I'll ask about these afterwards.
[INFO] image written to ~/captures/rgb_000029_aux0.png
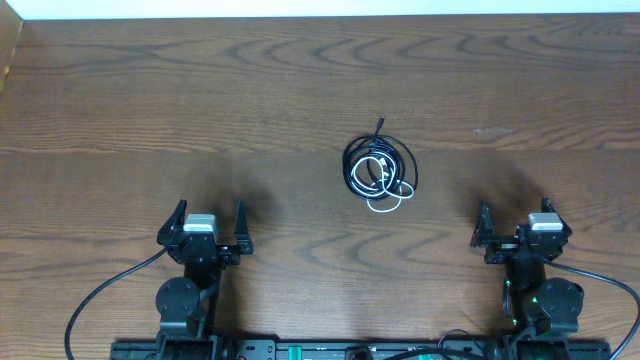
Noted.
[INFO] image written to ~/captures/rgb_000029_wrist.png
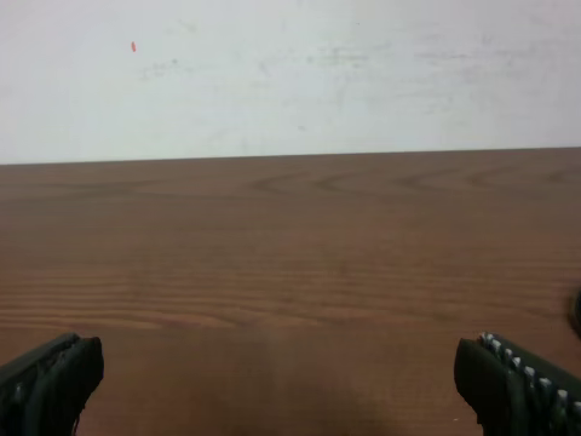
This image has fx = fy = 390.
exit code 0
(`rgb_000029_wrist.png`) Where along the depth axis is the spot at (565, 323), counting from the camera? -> ~31.5 centimeters
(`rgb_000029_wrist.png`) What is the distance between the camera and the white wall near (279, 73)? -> ~54.7 centimeters
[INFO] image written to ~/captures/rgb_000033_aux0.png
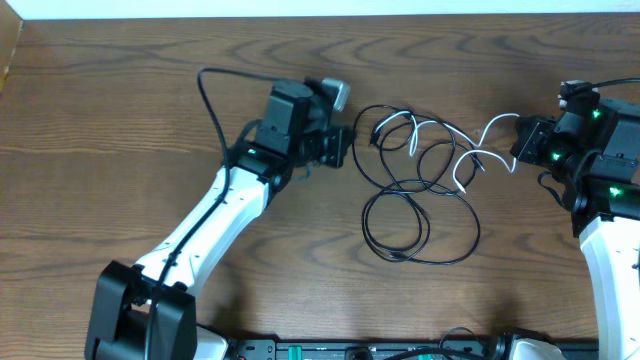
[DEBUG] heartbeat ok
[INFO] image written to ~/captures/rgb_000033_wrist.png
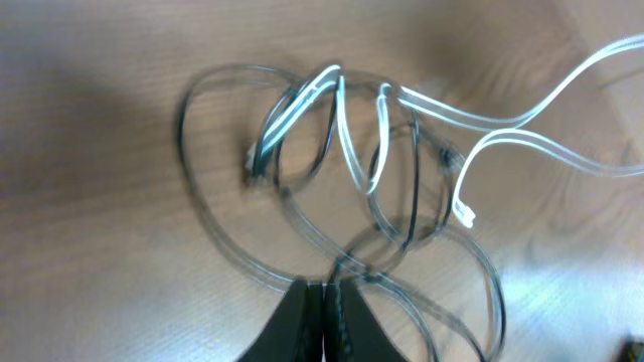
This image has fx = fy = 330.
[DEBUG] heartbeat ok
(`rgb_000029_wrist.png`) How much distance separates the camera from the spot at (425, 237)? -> ~41.9 centimeters
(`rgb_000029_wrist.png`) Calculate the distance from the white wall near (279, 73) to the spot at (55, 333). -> ~41.5 centimeters
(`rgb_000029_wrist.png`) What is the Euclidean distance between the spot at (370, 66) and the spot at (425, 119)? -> ~11.8 centimeters
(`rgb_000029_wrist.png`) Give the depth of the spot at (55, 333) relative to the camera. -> ~31.4 centimeters
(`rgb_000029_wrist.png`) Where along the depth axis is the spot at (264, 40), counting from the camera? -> ~52.4 centimeters
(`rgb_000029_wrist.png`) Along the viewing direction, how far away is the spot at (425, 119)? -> ~58.8 centimeters
